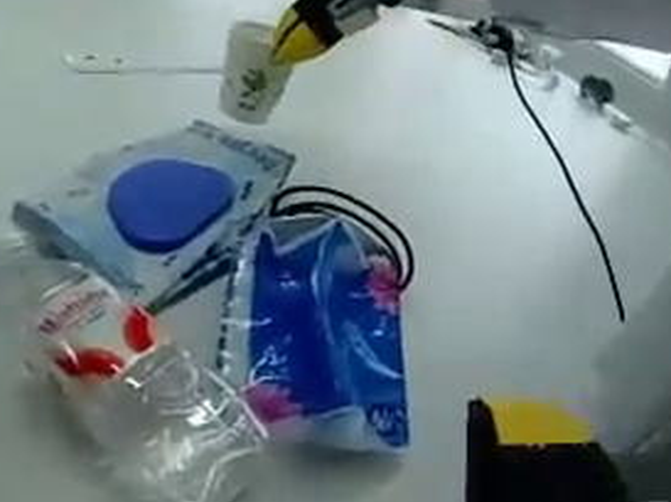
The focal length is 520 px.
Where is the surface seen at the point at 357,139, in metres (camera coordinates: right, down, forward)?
(0.027, -0.126, 0.586)

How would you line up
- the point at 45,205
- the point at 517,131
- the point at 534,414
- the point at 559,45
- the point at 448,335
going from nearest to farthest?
1. the point at 534,414
2. the point at 45,205
3. the point at 448,335
4. the point at 517,131
5. the point at 559,45

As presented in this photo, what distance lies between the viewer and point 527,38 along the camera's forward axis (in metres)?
1.68

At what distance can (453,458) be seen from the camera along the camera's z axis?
0.29 meters

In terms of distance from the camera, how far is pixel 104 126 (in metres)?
0.42

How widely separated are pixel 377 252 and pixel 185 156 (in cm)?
17.2

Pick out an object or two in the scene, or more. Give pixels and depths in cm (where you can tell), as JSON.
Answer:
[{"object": "power strip", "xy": [126, 65], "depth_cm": 53.2}, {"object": "blue packet", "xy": [320, 340], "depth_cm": 26.3}, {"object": "crushed plastic bottle", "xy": [129, 390], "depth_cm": 19.0}, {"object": "blue disc", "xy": [160, 203], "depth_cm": 33.9}, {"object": "coiled black cable", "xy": [364, 227]}]

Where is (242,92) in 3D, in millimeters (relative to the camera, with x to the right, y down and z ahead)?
(-80, -140, 438)

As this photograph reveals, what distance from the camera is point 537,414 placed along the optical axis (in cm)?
10.8

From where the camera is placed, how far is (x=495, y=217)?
0.55m

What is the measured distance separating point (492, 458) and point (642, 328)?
50.6 cm

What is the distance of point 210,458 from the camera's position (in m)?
0.20

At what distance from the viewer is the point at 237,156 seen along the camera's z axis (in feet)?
1.35

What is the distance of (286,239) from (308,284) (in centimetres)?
3.9

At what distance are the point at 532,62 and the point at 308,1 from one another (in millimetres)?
1547

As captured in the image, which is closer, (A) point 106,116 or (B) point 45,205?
(B) point 45,205

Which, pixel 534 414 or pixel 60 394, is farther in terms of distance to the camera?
pixel 60 394

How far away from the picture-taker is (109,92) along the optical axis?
1.536 feet
